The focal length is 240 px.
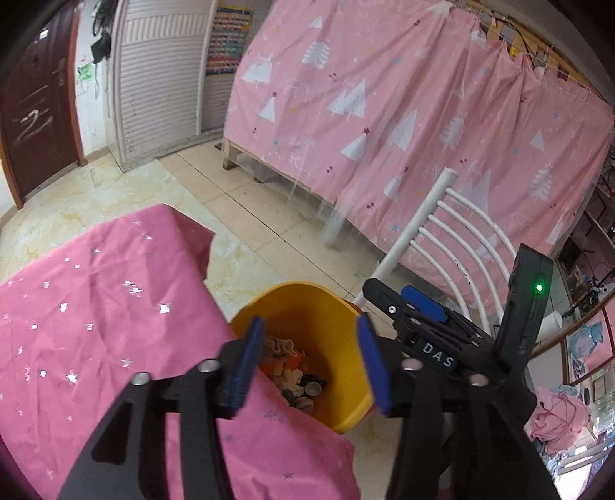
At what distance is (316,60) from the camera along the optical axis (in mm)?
877

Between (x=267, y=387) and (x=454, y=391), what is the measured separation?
153 millimetres

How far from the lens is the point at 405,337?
13.4cm

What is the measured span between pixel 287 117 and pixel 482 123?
97.9 cm

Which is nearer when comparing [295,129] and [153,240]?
[153,240]

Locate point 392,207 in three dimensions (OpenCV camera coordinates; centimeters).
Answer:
(38.8, -25.4, 102.7)

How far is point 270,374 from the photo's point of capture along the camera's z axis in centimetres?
43.5

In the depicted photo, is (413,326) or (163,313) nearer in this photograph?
(413,326)

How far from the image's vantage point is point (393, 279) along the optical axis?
50.88 inches

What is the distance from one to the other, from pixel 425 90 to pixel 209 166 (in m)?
1.511

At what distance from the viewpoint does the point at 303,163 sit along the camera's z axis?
1.183 meters

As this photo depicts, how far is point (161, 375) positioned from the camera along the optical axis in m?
0.146

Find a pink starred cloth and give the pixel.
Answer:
(96, 308)

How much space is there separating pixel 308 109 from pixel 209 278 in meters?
0.978

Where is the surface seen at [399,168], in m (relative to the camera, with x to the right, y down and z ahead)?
(0.396, -0.410, 0.925)

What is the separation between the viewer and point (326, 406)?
1.244 feet

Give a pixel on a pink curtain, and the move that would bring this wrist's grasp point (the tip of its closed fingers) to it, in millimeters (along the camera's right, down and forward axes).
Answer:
[384, 96], offset (342, -777, 699)

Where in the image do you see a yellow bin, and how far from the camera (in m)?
(346, 346), 0.399 m

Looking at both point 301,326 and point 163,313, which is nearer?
point 163,313

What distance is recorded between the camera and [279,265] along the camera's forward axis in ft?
3.892
